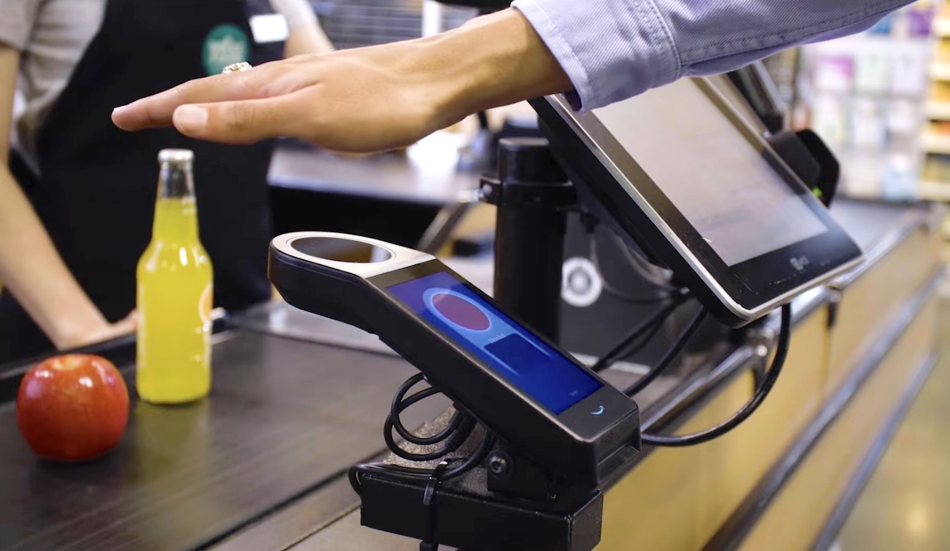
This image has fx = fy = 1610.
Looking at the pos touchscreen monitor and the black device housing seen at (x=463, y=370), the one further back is the pos touchscreen monitor.
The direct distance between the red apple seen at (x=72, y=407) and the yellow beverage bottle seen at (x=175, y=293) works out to 18 centimetres.
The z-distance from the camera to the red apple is 128 centimetres.
